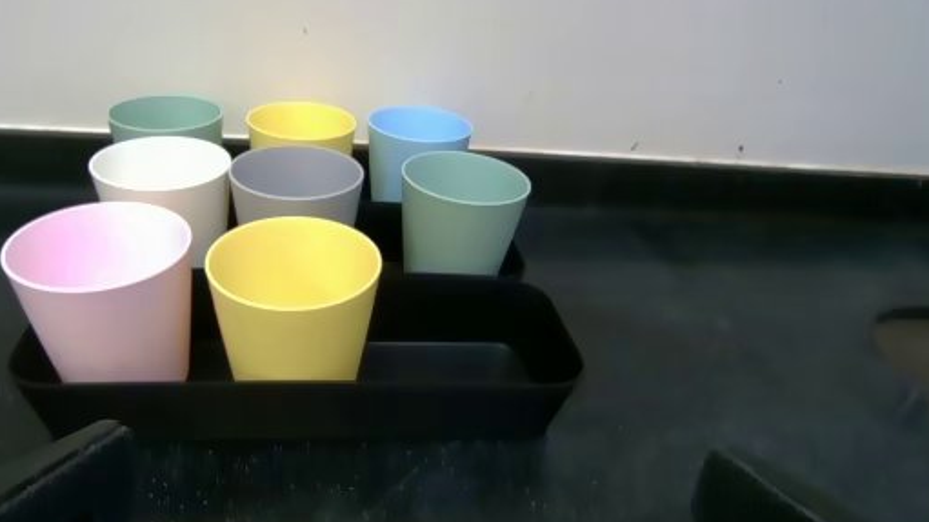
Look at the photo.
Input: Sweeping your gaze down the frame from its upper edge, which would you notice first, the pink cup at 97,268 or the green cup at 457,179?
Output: the green cup
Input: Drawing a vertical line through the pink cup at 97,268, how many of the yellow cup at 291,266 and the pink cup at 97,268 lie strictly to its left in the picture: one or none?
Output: none
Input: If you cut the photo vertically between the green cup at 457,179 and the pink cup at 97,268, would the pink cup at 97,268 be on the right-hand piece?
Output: no
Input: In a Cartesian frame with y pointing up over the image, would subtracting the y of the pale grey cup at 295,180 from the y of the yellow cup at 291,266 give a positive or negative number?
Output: negative
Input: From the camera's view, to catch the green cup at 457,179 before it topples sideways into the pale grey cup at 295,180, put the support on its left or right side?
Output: left
